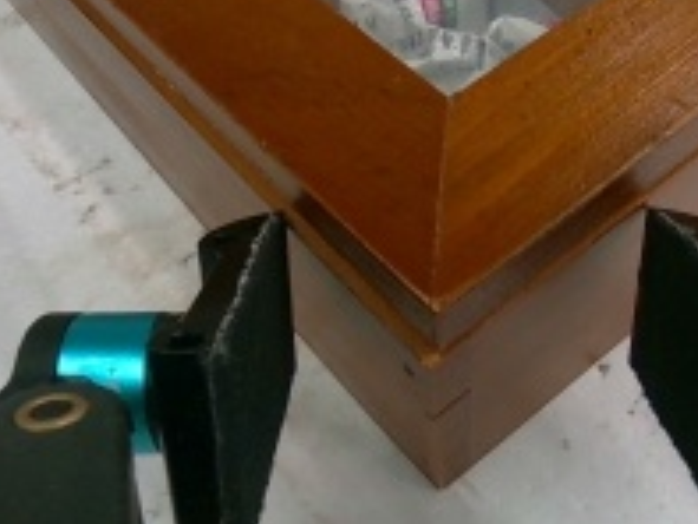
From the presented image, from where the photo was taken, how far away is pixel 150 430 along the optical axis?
0.245 ft

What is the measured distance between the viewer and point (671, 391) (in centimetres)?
9.0

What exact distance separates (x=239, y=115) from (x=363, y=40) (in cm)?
1.8

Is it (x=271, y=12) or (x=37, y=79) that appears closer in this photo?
(x=271, y=12)

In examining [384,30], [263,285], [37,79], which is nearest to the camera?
[263,285]

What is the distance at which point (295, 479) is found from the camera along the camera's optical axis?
13.4 centimetres

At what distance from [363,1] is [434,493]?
8.2 cm

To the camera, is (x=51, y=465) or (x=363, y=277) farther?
(x=363, y=277)

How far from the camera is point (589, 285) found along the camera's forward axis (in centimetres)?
9.6

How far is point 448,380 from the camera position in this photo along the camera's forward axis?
0.312 ft

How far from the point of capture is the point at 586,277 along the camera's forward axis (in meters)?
0.093

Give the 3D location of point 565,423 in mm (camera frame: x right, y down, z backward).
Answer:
(38, 29, -133)

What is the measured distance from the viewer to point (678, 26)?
0.323 feet

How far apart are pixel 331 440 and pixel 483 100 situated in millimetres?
69

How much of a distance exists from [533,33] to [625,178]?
0.128 ft

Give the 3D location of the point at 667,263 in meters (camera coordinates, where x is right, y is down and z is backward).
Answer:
(0.038, 0.000, -0.089)

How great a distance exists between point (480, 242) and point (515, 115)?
0.73 inches

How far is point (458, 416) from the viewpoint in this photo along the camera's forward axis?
0.106 metres

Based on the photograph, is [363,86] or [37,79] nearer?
[363,86]

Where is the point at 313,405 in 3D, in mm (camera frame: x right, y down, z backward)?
(-6, 27, -141)

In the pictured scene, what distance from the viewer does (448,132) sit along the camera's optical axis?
0.306 feet

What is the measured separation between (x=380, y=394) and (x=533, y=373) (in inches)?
0.93

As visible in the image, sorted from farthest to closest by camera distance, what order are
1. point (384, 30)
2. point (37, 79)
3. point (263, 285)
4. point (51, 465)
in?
point (37, 79) → point (384, 30) → point (263, 285) → point (51, 465)
